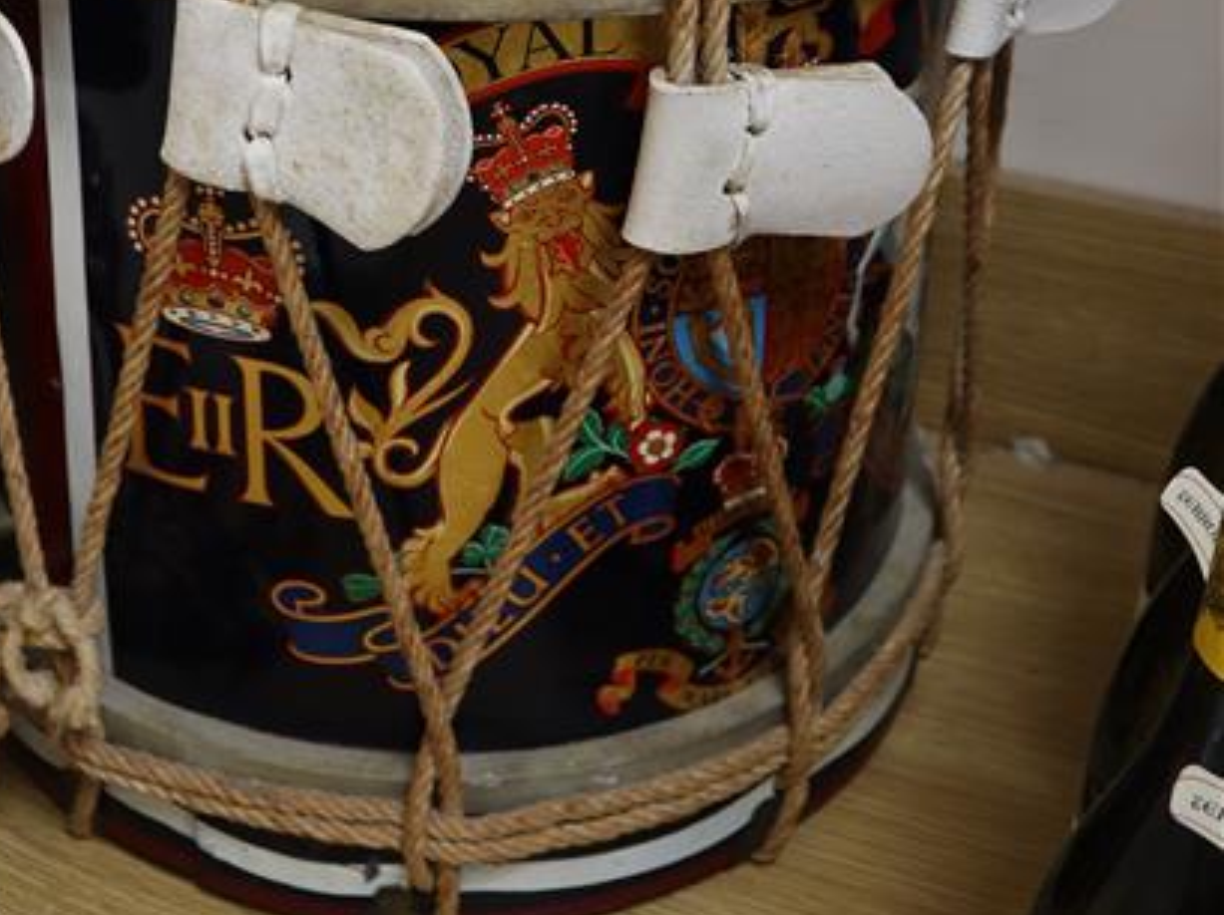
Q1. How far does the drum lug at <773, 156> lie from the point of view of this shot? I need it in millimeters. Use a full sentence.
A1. Relative to the camera, the drum lug at <773, 156> sits at a depth of 1031 mm.

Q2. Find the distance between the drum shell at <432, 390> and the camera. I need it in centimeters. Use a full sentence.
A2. The drum shell at <432, 390> is at a depth of 108.0 cm.

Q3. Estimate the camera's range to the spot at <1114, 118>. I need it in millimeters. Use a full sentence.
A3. The camera is separated from the spot at <1114, 118> by 1450 mm.

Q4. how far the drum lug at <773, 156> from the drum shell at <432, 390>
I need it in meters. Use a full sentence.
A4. A string stretched from the drum lug at <773, 156> to the drum shell at <432, 390> would measure 0.148 m.

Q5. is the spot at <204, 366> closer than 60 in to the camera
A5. Yes.

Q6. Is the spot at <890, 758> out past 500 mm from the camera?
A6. Yes.

